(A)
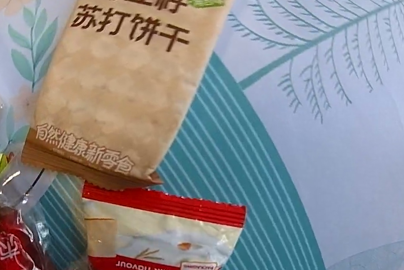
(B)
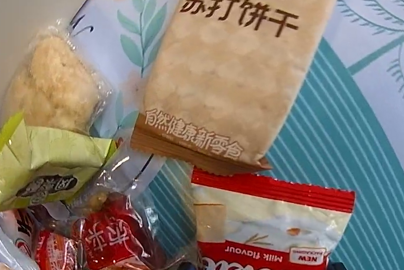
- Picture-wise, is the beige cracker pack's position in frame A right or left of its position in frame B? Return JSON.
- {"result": "left"}
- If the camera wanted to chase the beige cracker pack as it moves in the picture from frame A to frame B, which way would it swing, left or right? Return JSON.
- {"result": "right"}
